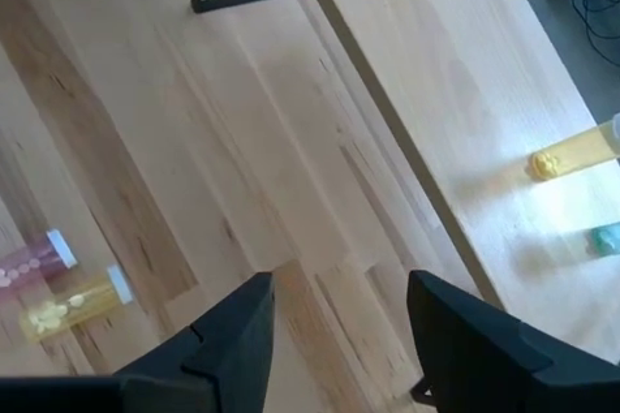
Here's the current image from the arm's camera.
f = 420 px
**Question:** What's the horizontal offset of the pink bottle at x=43, y=259 from the tool tip in this view (centimeters)? Round it. Answer in a sentence.
**Answer:** The lateral shift required before the jaws line up with the pink bottle at x=43, y=259 is 18 cm to the left.

**Question:** What's the horizontal offset of the yellow bottle at x=619, y=138 from the tool tip in this view (centimeters)? Round it. Answer in a sentence.
**Answer:** The lateral shift required before the jaws line up with the yellow bottle at x=619, y=138 is 17 cm to the right.

**Question:** Along the gripper's pointing direction, how far is the fingertip plane from the yellow bottle at x=619, y=138 (centimeters)? Round it. Answer in a sentence.
**Answer:** The approach-axis offset between the TCP and the yellow bottle at x=619, y=138 is 15 cm.

**Question:** Vertically, in the tool's frame, how far is it from the tool tip's line to the yellow bottle at x=619, y=138 (centimeters)? Round it. Answer in a sentence.
**Answer:** In the gripper frame, the vertical correction needed to align with the yellow bottle at x=619, y=138 is 1 cm up.

**Question:** How far ahead of your fingertips is the pink bottle at x=43, y=259, counting only the way the gripper faces (centimeters)? Round it. Answer in a sentence.
**Answer:** Depth-wise, along the approach, the pink bottle at x=43, y=259 lies in front of the fingers by 15 cm.

